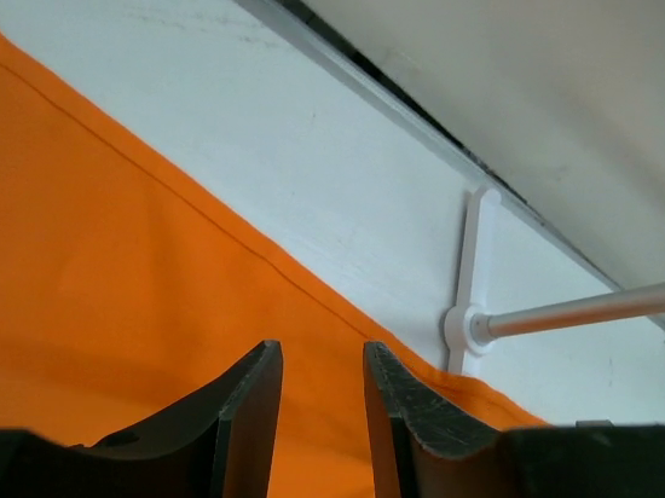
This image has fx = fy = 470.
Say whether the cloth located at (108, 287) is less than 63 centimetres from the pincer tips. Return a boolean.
true

